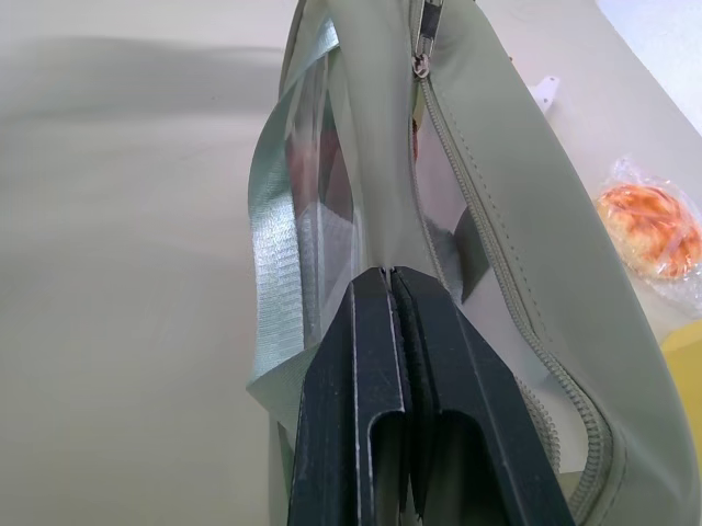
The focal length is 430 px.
Question: What depth does the camera see the spot at (666, 313) at? Round it.
Answer: roughly 36 cm

Question: Quick one: depth of the spot at (287, 209)? Round it.
Answer: roughly 19 cm

Question: Where in the image can you see the pouch? (Use "missing" if it's out of view.)
Answer: (516, 219)

Question: Locate the zipper with one point. (Use "missing" if it's out of view.)
Answer: (461, 176)

